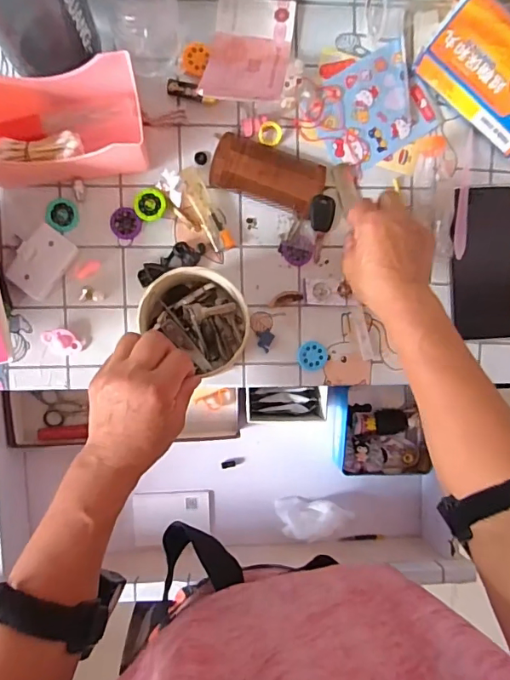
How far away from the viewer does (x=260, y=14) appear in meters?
0.539

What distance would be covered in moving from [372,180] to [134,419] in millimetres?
353

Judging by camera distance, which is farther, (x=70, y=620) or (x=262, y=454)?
(x=262, y=454)

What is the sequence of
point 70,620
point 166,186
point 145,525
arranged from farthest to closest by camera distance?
1. point 145,525
2. point 166,186
3. point 70,620

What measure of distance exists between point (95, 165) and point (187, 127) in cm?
10.3

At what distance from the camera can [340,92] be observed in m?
0.539

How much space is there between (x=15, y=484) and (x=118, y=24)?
500mm

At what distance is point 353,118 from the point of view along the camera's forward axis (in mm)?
537

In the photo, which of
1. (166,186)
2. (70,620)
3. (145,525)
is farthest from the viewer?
(145,525)

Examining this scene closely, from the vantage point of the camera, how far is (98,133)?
51.3 cm

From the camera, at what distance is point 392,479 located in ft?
2.115

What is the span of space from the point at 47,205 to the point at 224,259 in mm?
183

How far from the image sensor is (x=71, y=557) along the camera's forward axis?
332 millimetres

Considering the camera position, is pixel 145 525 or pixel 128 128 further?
pixel 145 525

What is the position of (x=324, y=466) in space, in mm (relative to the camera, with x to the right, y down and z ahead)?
(95, 175, 637)

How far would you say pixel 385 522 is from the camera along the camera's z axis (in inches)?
25.28

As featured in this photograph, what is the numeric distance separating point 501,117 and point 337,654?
0.516 metres

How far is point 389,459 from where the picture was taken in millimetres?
661

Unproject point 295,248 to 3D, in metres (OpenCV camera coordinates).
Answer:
(0.042, -0.091, 0.519)

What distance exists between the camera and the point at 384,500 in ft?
2.112

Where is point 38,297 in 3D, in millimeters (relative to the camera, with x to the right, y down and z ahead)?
(-215, -39, 492)

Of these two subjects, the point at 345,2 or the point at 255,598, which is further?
the point at 345,2

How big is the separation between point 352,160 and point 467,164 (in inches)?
4.77
